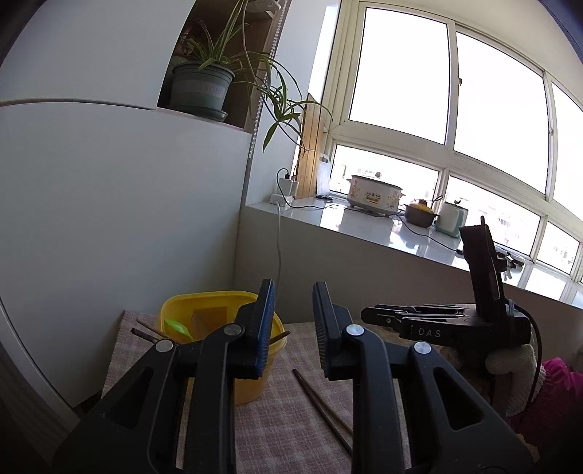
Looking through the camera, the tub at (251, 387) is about 23 centimeters away.
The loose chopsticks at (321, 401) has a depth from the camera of 27 centimeters.
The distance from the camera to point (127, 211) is 29 centimeters.
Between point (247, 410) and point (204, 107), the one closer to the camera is point (247, 410).
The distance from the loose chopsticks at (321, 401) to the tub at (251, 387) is 12 centimeters.
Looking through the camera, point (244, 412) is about 23 centimeters away.
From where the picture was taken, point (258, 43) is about 47 centimeters away.
